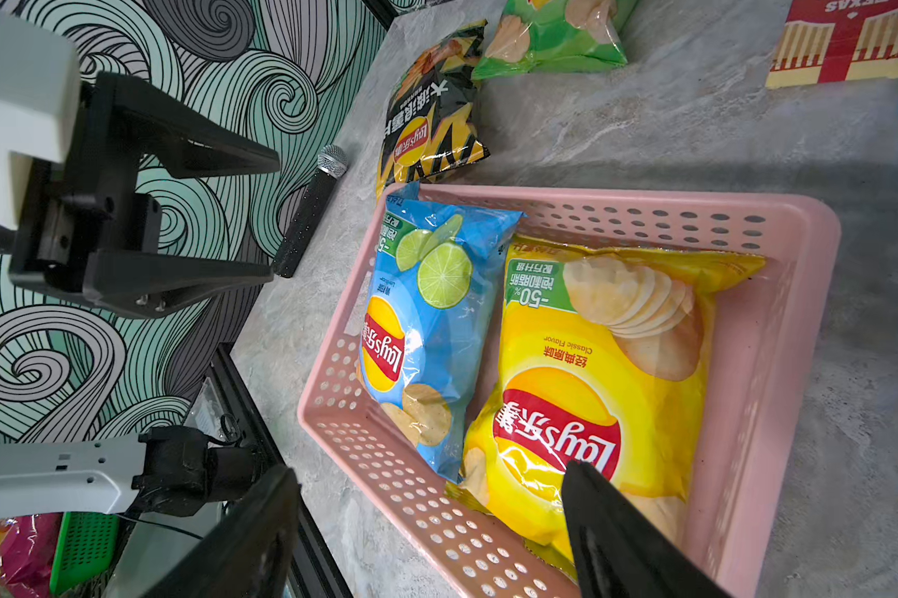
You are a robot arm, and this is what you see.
the shallow pink perforated plastic basket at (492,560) offset above or below gripper aim (wrist camera): 183 millimeters down
fingertips to the yellow bag at (609,315): 173 millimeters
L/R offset from the gripper to the shallow pink perforated plastic basket: 47 millimeters to the right
fingertips to the black-and-yellow bag at (430,136): 362 millimeters
